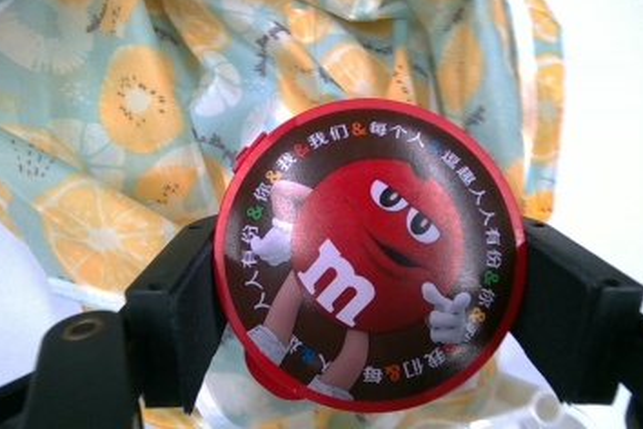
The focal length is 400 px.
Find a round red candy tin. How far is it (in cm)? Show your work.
Pixel: (369, 257)
Endpoints: (215, 256), (524, 256)
Size in pixels = 524 - 215 = 309 px
Real size ≈ 6.4 cm
Distance = focal length · real size / size in pixels = 400 · 6.4 / 309 = 8.3 cm
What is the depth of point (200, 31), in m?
0.203
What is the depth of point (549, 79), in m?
0.194
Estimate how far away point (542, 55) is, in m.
0.193
